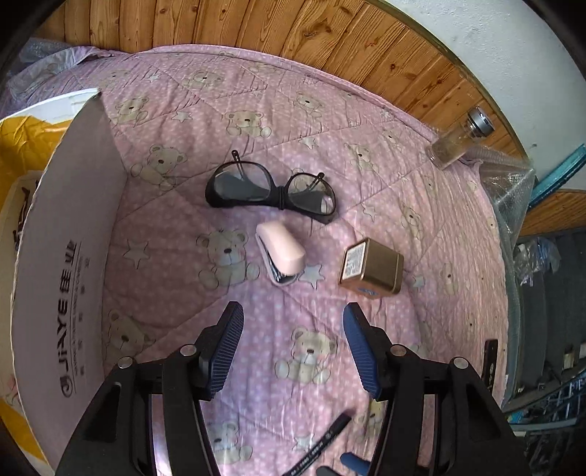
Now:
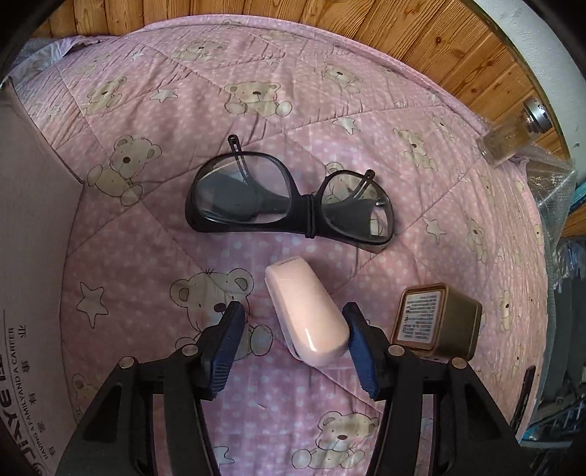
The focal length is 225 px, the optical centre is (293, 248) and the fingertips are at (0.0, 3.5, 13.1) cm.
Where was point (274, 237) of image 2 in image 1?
[260, 212]
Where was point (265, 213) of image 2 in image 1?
[255, 197]
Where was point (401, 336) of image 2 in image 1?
[345, 276]
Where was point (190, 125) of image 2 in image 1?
[205, 141]
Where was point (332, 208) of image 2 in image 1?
[295, 195]
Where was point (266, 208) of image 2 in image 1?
[255, 195]
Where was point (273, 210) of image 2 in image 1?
[259, 196]
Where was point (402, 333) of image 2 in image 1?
[345, 274]
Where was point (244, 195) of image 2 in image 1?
[242, 186]
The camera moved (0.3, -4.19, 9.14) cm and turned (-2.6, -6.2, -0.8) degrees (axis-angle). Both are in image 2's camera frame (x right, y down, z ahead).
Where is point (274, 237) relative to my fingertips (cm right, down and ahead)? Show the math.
In image 1: (260, 212)
Lens distortion: small
With the camera's turn undone = (260, 212) rotated by (2.6, 6.2, 0.8) degrees = (285, 202)
Shift in y = 202 - 237 = -35 px
Pixels from centre = 202 - 248 = -46 px
Depth = (focal length · move down - pixels from centre · move ahead) / shift = (225 · (-4.19) - (-46) · 9.14) / (-35) = (-942.75 - (-420.44)) / (-35) = -522.31 / (-35) = 14.9 cm
Right of the camera = (x - centre x) · depth / focal length = (274 - 293) · 14.9 / 225 = -1.3 cm
Down from the camera = (y - centre y) · depth / focal length = (237 - 248) · 14.9 / 225 = -0.7 cm
From the fingertips = (right, down, depth) - fingertips = (-1.3, -0.7, 14.9) - (0.0, 3.5, 13.1) = (-1.3, -4.2, 1.8) cm
Between the fingers? no
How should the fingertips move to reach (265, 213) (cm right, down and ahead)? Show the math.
In image 1: (255, 197)
Lens distortion: small
With the camera's turn undone = (255, 197) rotated by (2.6, 6.2, 0.8) degrees = (280, 186)
Shift in y = 186 - 213 = -27 px
Pixels from centre = 186 - 248 = -62 px
Depth = (focal length · move down - pixels from centre · move ahead) / shift = (225 · (-4.19) - (-62) · 9.14) / (-27) = (-942.75 - (-566.68)) / (-27) = -376.07 / (-27) = 13.9 cm
Right of the camera = (x - centre x) · depth / focal length = (265 - 293) · 13.9 / 225 = -1.7 cm
Down from the camera = (y - centre y) · depth / focal length = (213 - 248) · 13.9 / 225 = -2.2 cm
From the fingertips = (right, down, depth) - fingertips = (-1.7, -2.2, 13.9) - (0.0, 3.5, 13.1) = (-1.7, -5.7, 0.8) cm
Between the fingers? no
